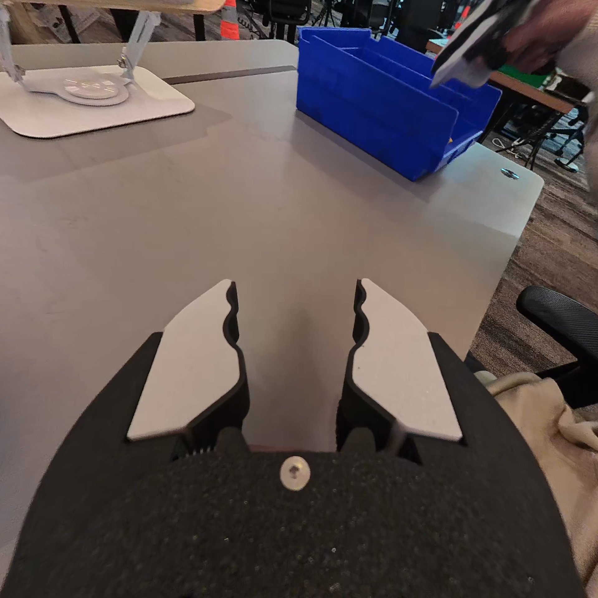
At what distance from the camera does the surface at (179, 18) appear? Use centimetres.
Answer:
288.7 cm
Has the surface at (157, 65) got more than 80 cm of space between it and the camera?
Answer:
No
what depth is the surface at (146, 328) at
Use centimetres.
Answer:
19.1 cm
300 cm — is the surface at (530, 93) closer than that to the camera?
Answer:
Yes
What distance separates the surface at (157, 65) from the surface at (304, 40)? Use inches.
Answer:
10.6 in
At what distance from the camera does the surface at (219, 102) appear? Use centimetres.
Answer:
41.8 cm
